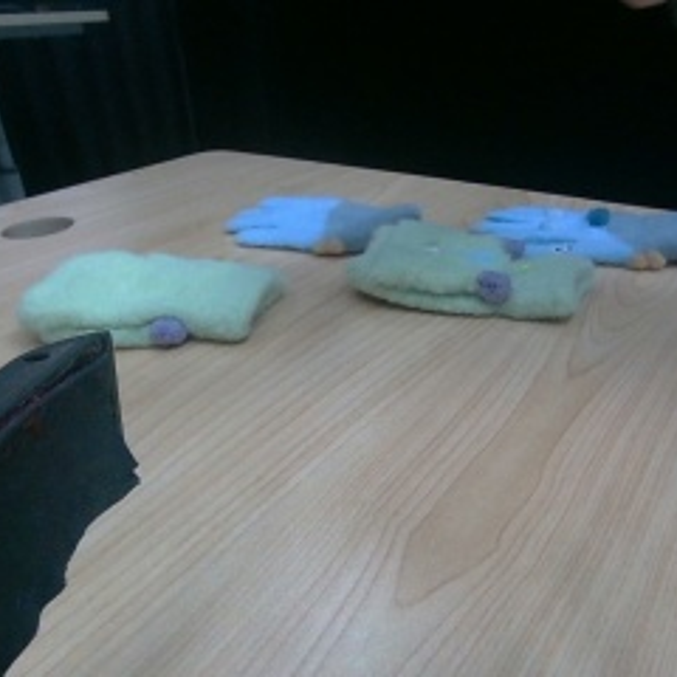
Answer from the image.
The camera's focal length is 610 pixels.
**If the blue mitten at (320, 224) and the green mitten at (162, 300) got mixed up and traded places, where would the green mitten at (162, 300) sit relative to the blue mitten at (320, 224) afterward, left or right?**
Right.

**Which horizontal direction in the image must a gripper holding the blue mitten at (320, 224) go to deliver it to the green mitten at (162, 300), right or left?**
Left.

